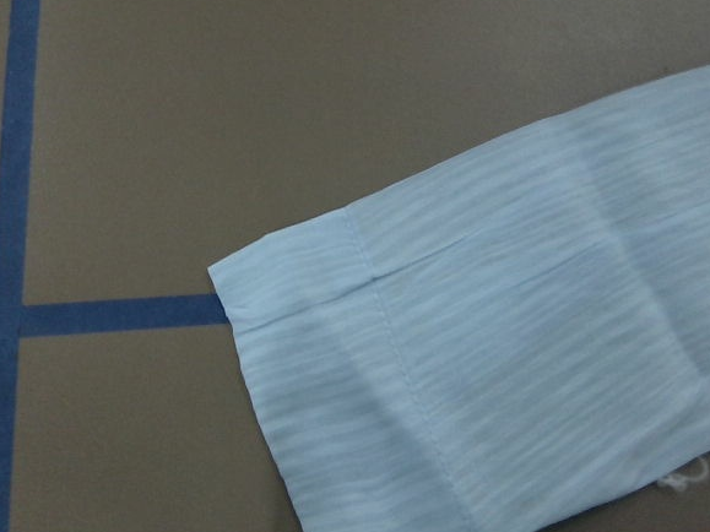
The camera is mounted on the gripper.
- How far off is the spot at <297, 500> from whoever took this picture?
- 16.6 cm.
- Depth to the spot at <155, 516>, please.
- 16.2 cm.
- Range to the spot at <629, 95>?
- 21.3 cm.
- Along the viewing direction, how far away is the spot at <153, 319>?
- 17.6 cm.
